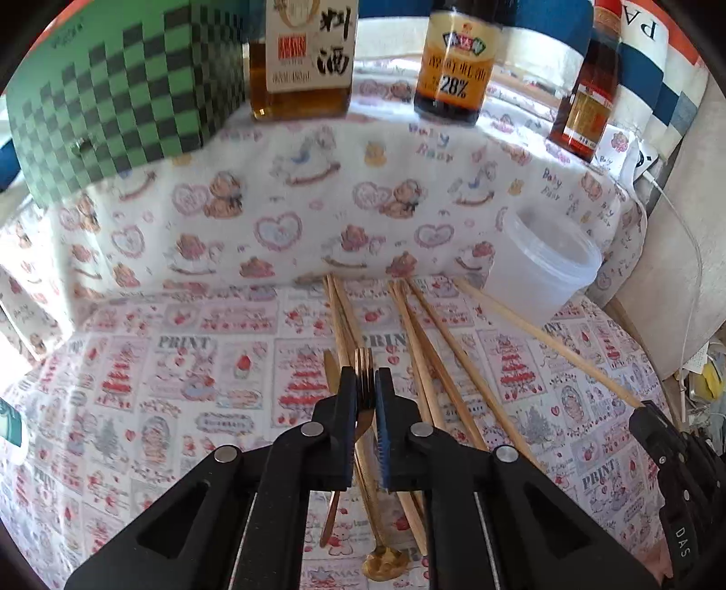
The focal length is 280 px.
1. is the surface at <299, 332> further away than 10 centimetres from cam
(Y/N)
Y.
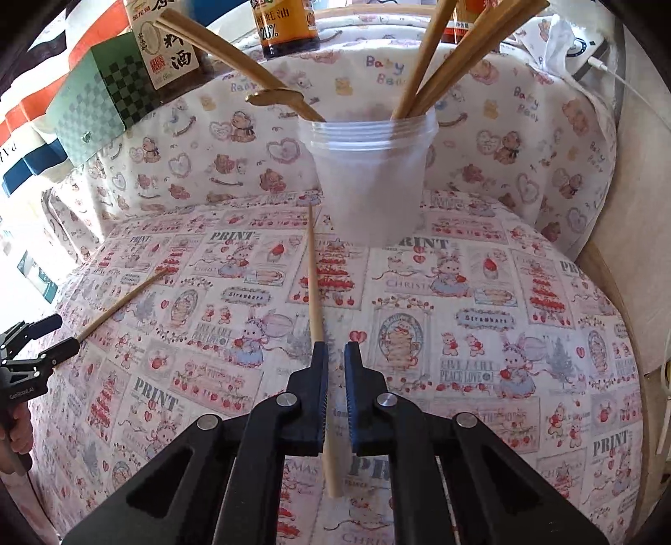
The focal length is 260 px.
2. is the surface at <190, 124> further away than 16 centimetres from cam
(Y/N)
Y.
